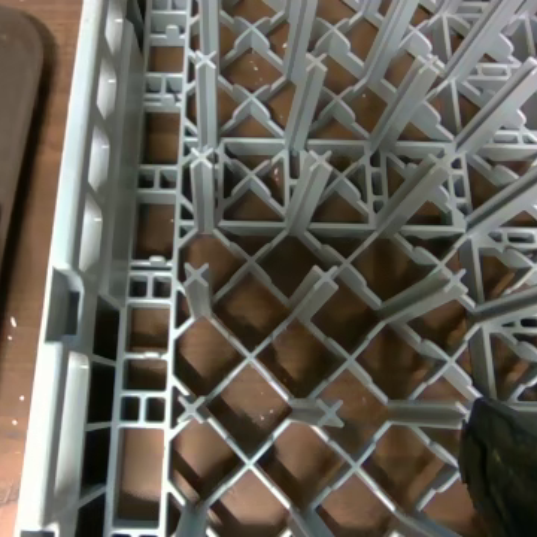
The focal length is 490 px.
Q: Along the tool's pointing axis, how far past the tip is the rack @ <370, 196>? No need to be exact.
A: Roughly 21 cm.
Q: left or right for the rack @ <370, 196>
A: Right.
